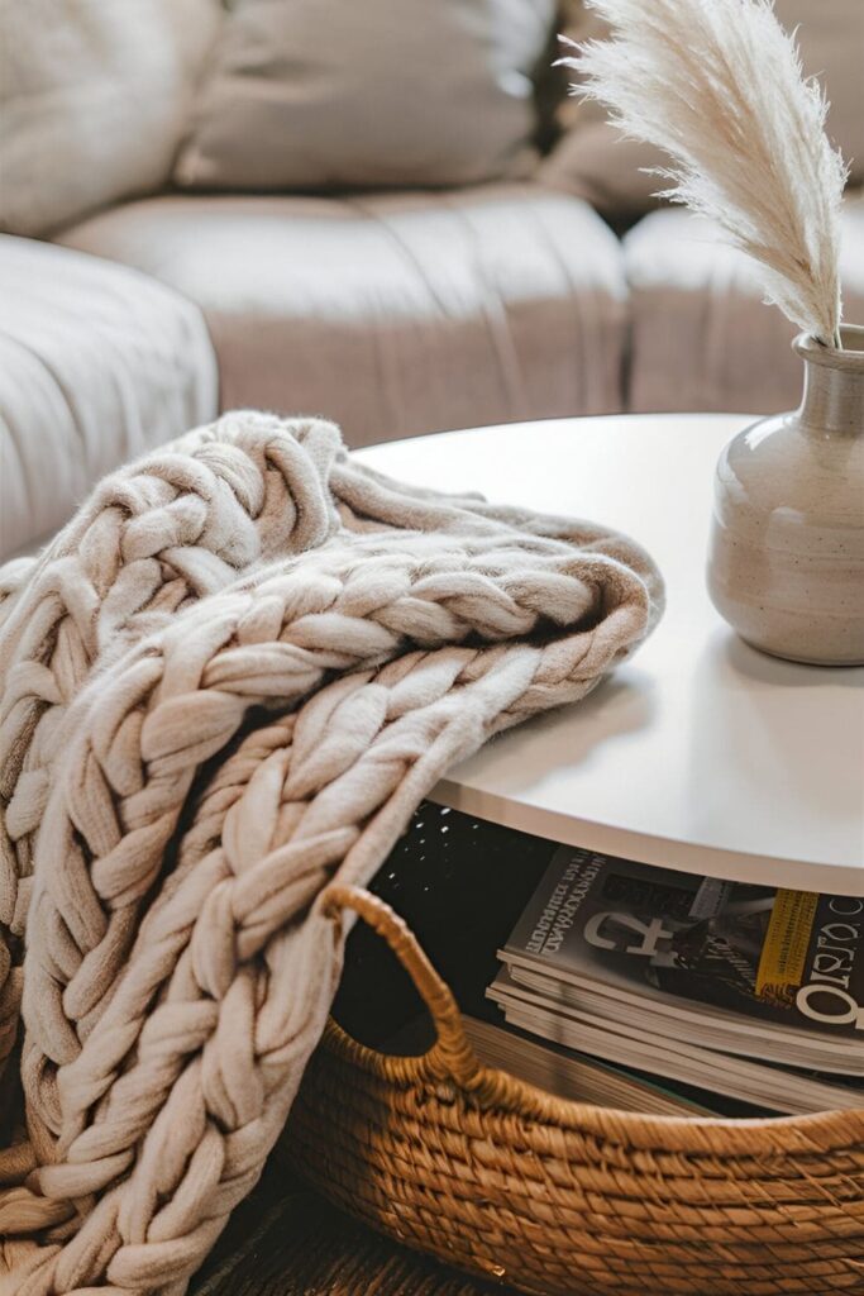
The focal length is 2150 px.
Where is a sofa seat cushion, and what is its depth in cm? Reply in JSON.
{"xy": [391, 303], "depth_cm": 225.5}
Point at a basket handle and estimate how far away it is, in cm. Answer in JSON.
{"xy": [423, 980], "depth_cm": 126.8}
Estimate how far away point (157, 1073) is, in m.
1.289
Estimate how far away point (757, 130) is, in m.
1.334
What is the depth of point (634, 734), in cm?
137.3
